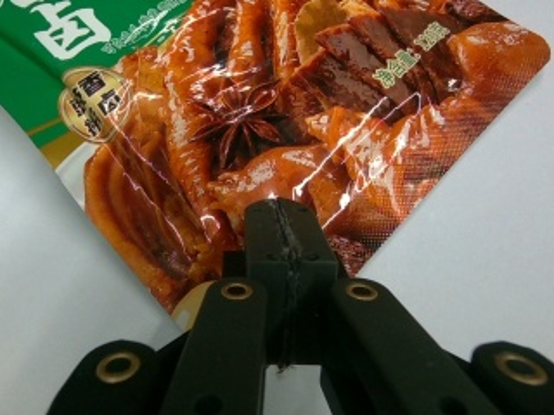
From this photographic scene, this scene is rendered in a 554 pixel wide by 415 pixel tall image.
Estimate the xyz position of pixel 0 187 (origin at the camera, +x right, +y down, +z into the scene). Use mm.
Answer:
(-90, -7, 114)

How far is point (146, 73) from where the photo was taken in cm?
11.8

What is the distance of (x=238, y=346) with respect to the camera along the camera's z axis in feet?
0.18

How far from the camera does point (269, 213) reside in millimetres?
88

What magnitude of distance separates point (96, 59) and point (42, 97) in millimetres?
21

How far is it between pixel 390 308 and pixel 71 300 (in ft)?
0.29

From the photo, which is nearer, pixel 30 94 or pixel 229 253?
pixel 229 253

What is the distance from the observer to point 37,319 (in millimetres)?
101

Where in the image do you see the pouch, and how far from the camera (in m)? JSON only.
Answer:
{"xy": [257, 147], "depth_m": 0.112}

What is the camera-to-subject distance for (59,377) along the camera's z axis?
96 mm

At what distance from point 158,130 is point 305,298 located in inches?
2.70

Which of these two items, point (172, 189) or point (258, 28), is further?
point (258, 28)

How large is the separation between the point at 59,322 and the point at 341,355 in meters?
0.08

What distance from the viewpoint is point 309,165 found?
114mm

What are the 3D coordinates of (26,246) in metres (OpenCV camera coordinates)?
(-0.077, 0.012, 0.108)

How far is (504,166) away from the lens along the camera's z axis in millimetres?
135

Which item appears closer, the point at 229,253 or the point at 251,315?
the point at 251,315

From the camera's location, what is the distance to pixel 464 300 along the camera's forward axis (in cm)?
11.6
